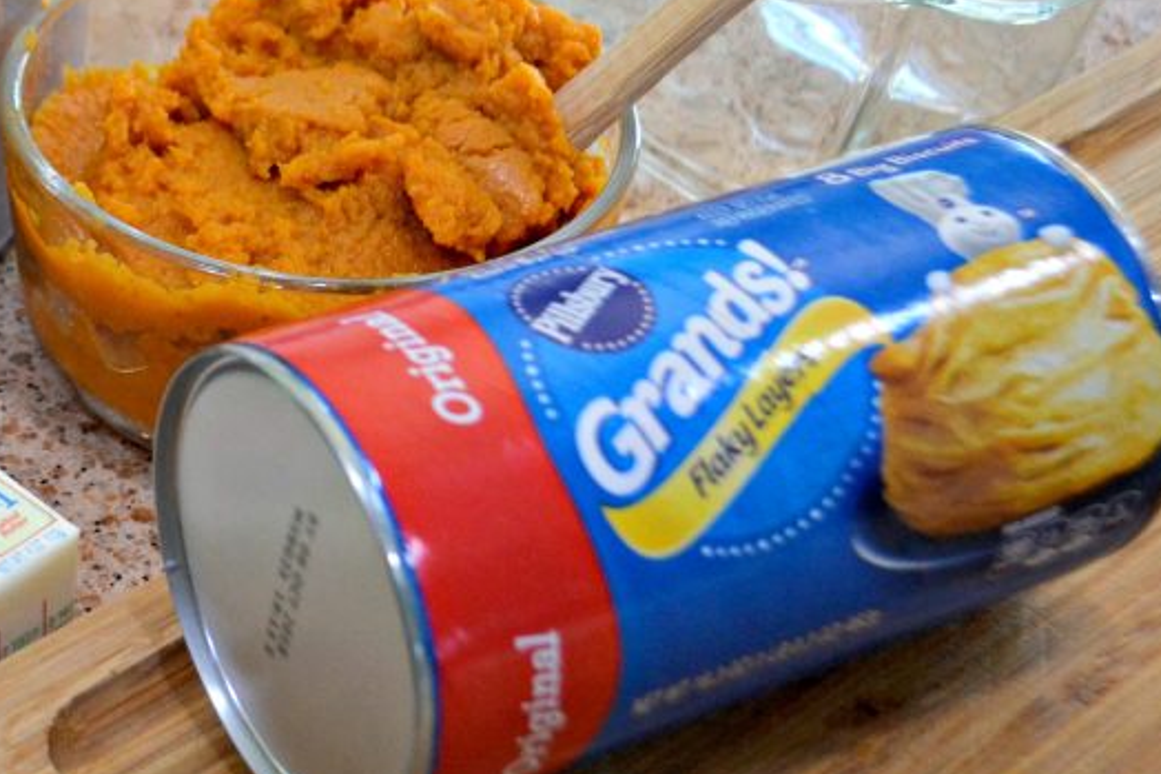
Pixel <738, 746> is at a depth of 546mm.
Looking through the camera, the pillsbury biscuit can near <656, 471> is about 503mm away.
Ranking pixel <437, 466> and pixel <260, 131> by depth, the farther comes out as pixel <260, 131>.
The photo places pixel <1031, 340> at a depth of 523mm.
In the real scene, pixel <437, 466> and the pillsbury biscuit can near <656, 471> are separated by 32mm, point to point.
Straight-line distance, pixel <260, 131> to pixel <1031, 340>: 140mm.
